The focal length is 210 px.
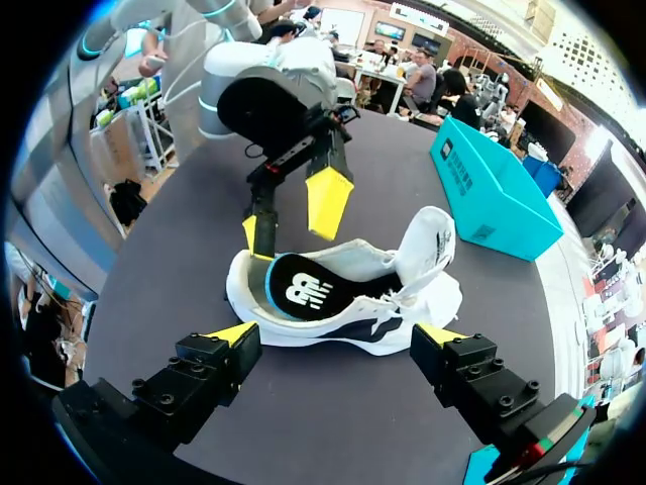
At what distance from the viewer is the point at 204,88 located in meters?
0.18

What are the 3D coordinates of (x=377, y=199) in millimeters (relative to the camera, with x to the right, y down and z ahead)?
(77, -95, 400)

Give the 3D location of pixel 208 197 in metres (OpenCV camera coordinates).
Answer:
(-0.238, -0.094, 0.333)

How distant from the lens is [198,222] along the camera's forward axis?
0.986 feet

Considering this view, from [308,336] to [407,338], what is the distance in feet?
0.38

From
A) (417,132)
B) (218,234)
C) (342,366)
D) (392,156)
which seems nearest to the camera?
(342,366)

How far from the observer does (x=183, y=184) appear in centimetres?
34.1

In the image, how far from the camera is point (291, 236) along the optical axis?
318mm

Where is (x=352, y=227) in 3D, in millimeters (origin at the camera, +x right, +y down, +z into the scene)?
(26, -34, 349)

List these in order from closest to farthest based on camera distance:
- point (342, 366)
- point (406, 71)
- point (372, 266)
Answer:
point (372, 266), point (342, 366), point (406, 71)

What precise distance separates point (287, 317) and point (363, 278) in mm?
84

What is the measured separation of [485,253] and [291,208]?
407mm

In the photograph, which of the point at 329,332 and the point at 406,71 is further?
the point at 406,71

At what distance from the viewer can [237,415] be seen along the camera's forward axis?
0.17 meters

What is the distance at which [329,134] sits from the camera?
15.4cm

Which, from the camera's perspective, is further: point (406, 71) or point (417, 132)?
point (406, 71)

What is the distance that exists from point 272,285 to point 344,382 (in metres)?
0.15

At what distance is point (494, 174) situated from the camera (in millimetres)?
585

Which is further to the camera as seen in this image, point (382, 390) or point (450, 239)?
point (382, 390)

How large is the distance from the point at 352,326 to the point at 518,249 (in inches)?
18.38

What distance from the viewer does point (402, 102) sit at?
81.17 inches

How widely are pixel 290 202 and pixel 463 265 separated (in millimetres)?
339

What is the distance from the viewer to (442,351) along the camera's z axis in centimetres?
7.4
